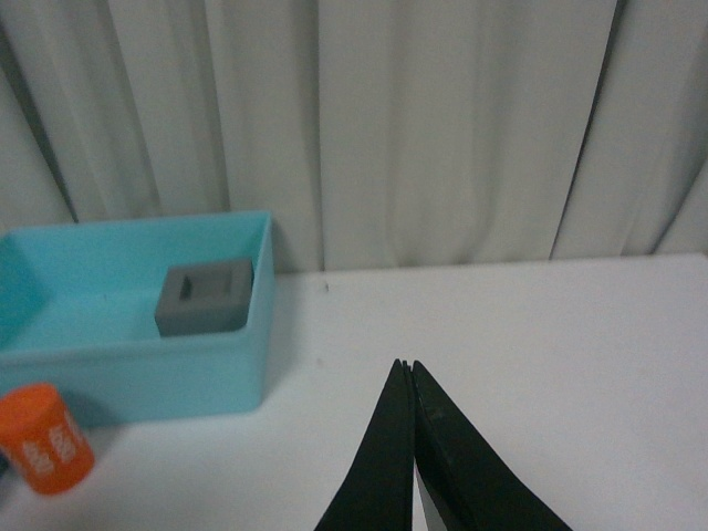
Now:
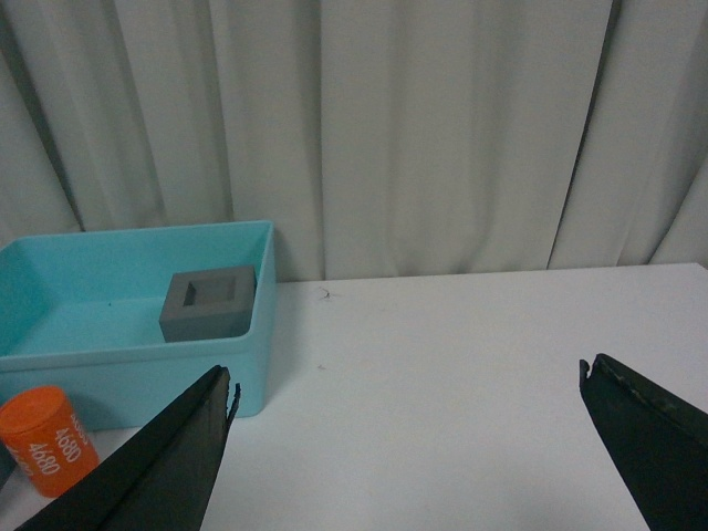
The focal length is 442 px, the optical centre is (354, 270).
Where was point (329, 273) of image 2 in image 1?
[328, 265]
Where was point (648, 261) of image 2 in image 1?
[652, 251]
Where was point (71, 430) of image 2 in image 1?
[64, 427]
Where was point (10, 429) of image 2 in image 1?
[1, 428]
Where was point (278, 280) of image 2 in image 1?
[276, 272]
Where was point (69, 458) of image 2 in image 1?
[63, 455]
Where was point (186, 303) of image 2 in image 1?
[182, 297]
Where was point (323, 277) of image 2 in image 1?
[322, 268]
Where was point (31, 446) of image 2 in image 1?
[24, 444]
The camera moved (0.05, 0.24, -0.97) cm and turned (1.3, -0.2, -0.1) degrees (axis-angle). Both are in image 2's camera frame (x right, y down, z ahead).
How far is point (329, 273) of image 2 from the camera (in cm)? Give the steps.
In image 1: (328, 265)
Lens distortion: small
With the camera's turn undone = (328, 265) rotated by (-1.3, 0.2, 0.1) degrees = (330, 275)
Shift in y = 275 − 273 = 2 px, too small to triangulate
Estimated depth ≈ 62.3 cm
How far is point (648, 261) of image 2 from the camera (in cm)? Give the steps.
In image 1: (652, 251)
Lens distortion: small
With the camera's turn undone = (652, 251) rotated by (-1.3, 0.2, 0.1) degrees = (654, 262)
Shift in x = 654 − 648 = 6 px, too small to triangulate
Estimated depth ≈ 65.1 cm
